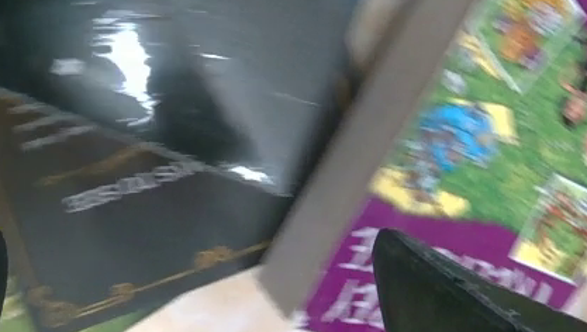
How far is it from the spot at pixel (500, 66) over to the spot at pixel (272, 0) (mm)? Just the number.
87
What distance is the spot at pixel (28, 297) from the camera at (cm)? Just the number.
21.1
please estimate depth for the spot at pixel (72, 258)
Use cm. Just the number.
21.3
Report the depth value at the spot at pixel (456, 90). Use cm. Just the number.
22.2
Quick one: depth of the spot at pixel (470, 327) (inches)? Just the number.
4.0
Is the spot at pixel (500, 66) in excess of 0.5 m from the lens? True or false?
False
